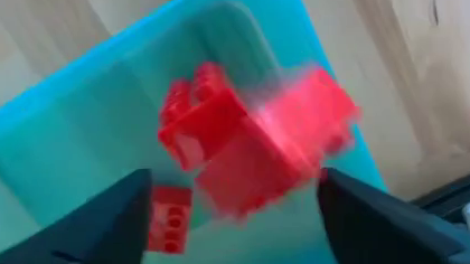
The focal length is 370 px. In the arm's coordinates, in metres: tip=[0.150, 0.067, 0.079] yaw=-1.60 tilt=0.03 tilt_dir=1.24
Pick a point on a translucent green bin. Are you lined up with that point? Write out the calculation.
Translucent green bin: pixel (66, 179)
Where the gripper would land: (244, 188)
Gap right in the picture ≈ -0.096 m
Gap up in the picture ≈ -0.046 m (measured parallel to the ground, though from here the point appears above the landing spot)
Picture right, in the arm's axes = (cos(yaw), sin(yaw)) = (cos(-1.60), sin(-1.60)) = (-0.029, -1.000)
Picture up, in the arm's axes = (-sin(yaw), cos(yaw)) = (1.000, -0.029)
Move = gap right × picture right + gap up × picture up = -0.096 × (-0.029, -1.000) + (-0.046) × (1.000, -0.029) = (-0.043, 0.097) m
Target = tip + move = (0.150, 0.067) + (-0.043, 0.097) = (0.107, 0.164) m
Distance to move = √((-0.043)² + 0.097²) = 0.106 m
Lined up (within 0.02 m)? 0.106 ≥ 0.02, so no
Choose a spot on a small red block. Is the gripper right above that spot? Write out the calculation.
Small red block: pixel (170, 219)
Where the gripper would land: (244, 188)
Gap right in the picture ≈ -0.034 m
Gap up in the picture ≈ -0.062 m
Picture right, in the arm's axes = (cos(yaw), sin(yaw)) = (cos(-1.60), sin(-1.60)) = (-0.029, -1.000)
Picture up, in the arm's axes = (-sin(yaw), cos(yaw)) = (1.000, -0.029)
Move = gap right × picture right + gap up × picture up = -0.034 × (-0.029, -1.000) + (-0.062) × (1.000, -0.029) = (-0.061, 0.036) m
Target = tip + move = (0.150, 0.067) + (-0.061, 0.036) = (0.089, 0.103) m
Distance to move = √((-0.061)² + 0.036²) = 0.071 m
Lined up (within 0.02 m)? 0.071 ≥ 0.02, so no
